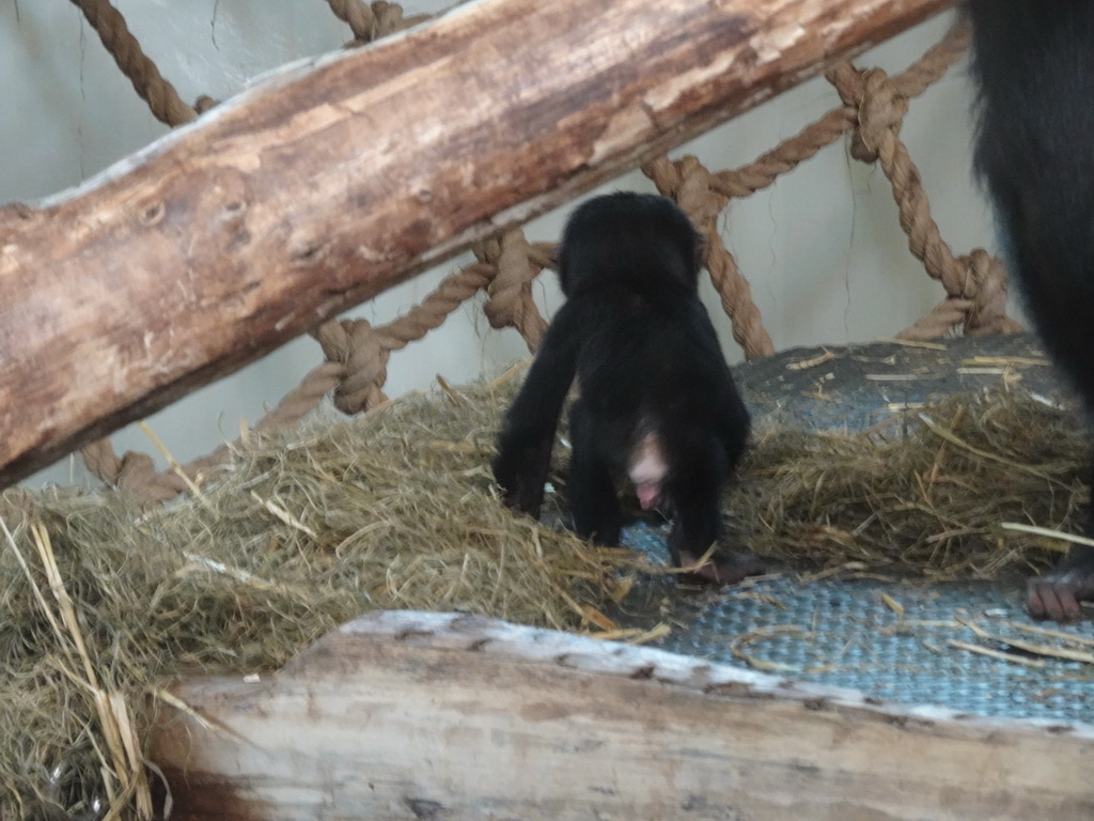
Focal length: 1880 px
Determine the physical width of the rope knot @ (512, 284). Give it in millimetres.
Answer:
65 millimetres
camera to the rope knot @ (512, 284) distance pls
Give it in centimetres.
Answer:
228.5 centimetres
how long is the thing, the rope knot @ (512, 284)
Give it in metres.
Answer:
0.145 metres
